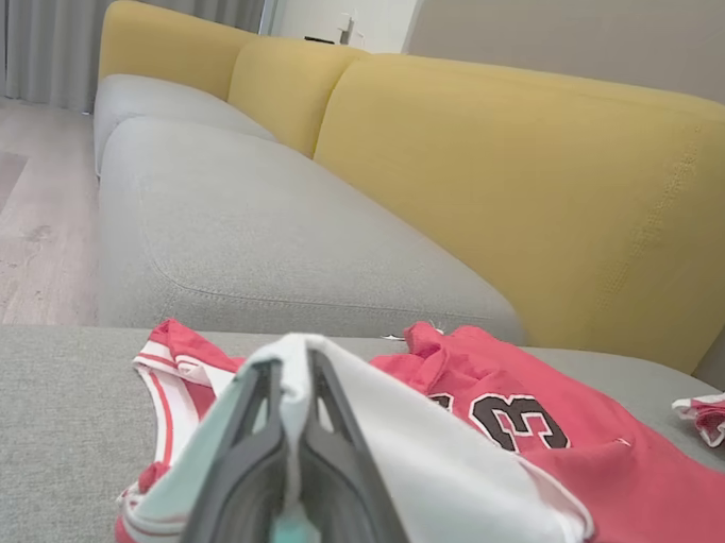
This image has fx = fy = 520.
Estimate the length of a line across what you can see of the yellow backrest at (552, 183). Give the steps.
Actual size ≈ 42.5 cm
Opposite edges: (527, 332), (571, 77)
Size in the image = √((571 - 527)² + (332 - 77)²) = 259 px
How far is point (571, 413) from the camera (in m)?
0.367
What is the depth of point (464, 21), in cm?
148.8
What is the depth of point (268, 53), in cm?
207.7
